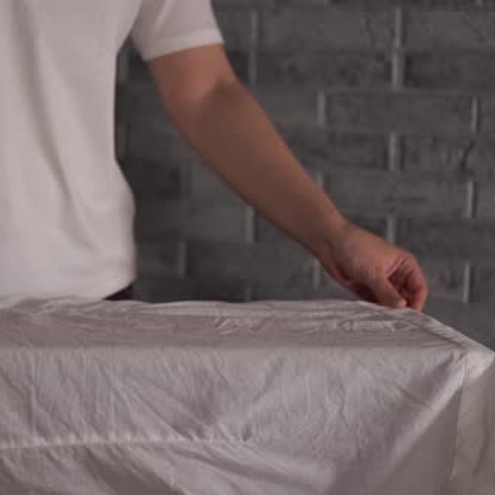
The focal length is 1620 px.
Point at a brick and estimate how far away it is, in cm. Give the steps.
Position in the image: (397, 194)
Edge pixels: (327, 189), (466, 200)
Size in the image = sqrt((466 - 327)^2 + (200 - 189)^2) = 139 px
True size ≈ 19.4 cm
Distance from the camera = focal length * true size / size in the image = 1620 * 19.4 / 139 = 226.1 cm
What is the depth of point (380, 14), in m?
2.215
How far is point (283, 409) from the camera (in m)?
1.340
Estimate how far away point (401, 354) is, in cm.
134.2
